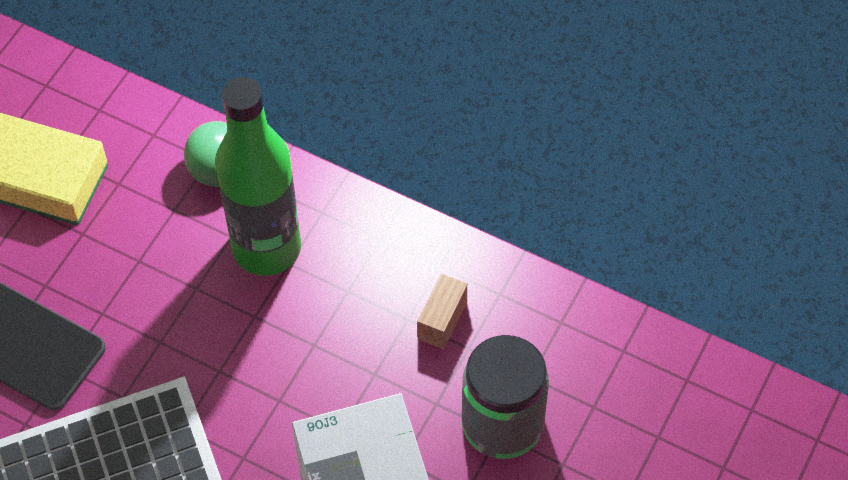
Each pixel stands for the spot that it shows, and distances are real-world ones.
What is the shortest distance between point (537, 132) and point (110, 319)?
3.752 ft

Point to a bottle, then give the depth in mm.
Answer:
[256,184], 1470 mm

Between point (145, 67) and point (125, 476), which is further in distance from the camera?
point (145, 67)

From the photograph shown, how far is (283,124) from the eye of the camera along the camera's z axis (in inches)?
103.32

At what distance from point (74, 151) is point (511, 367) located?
0.445 metres

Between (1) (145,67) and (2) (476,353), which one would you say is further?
(1) (145,67)

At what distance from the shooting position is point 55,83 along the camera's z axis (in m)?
1.696

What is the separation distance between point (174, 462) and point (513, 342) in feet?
0.948

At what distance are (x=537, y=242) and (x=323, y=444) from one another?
125.7 cm

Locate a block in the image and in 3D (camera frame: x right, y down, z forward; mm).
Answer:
[442, 311], at (15, 59, 1538)

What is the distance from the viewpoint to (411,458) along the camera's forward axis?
1.290m

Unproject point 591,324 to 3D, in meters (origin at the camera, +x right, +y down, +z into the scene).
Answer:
(0.141, 0.071, 1.568)

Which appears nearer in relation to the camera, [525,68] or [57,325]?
[57,325]

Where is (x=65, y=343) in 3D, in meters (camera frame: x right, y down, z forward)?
(-0.298, 0.086, 1.554)

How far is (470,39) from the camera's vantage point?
2.695 metres

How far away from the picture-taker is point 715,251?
8.254ft

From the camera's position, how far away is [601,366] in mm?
1548

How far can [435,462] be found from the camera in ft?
4.943

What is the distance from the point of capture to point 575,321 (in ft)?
5.149
